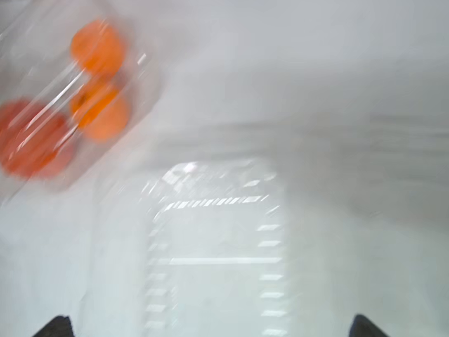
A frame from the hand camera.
### How wide is the orange at x=97, y=43 where the fingers would close on it? A rough figure will do.
62 millimeters

### please estimate depth for the orange at x=97, y=43
A rough figure will do.
305 millimeters

